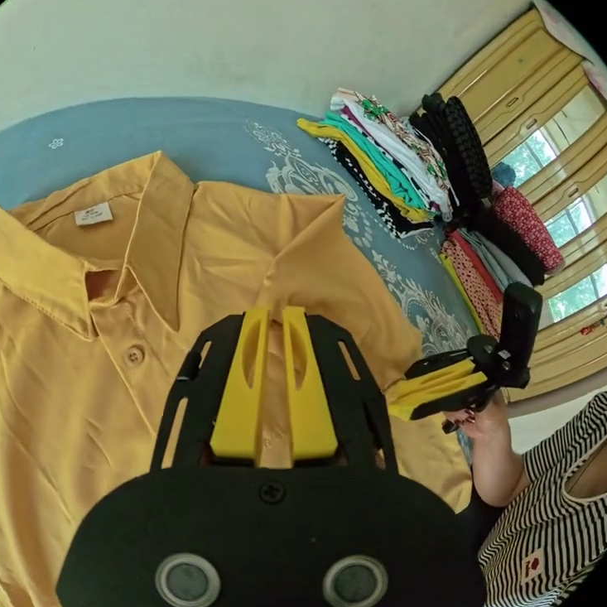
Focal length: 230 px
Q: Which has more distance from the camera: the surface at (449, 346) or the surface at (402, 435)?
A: The farther one is the surface at (449, 346).
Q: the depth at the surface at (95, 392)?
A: It's about 0.134 m away.
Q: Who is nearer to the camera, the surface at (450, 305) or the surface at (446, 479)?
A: It's the surface at (446, 479).
